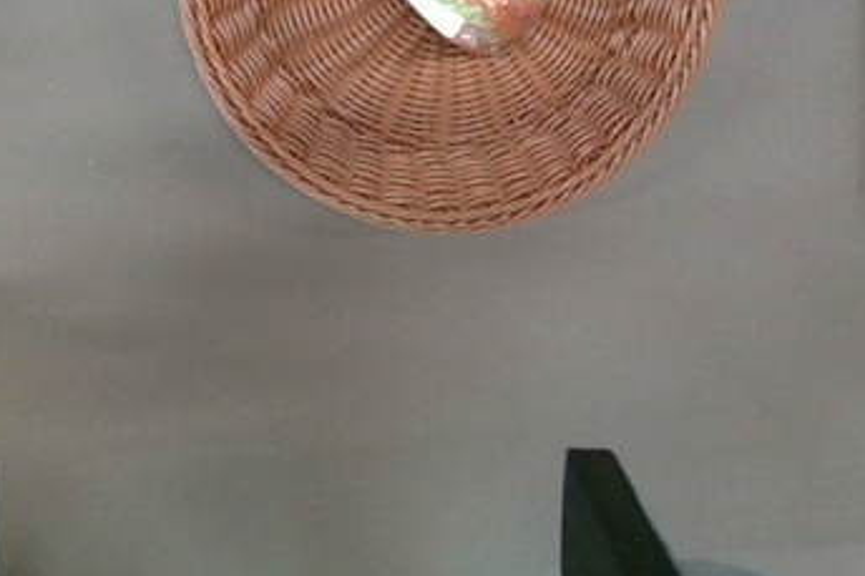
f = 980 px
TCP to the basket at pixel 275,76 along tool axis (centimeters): 41.8
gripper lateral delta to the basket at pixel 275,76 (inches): 1.3 to the left
